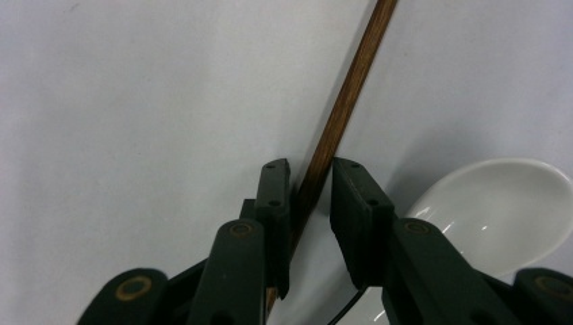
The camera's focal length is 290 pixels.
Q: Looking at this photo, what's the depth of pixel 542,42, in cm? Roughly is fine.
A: 10 cm, roughly.
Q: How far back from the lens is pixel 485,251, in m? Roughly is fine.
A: I'd estimate 0.11 m.
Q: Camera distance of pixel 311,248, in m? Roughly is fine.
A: About 0.11 m.
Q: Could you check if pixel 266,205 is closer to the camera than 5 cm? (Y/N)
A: N
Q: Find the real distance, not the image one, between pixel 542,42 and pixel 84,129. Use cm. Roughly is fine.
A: Approximately 17 cm.
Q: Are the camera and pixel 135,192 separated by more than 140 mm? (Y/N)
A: N
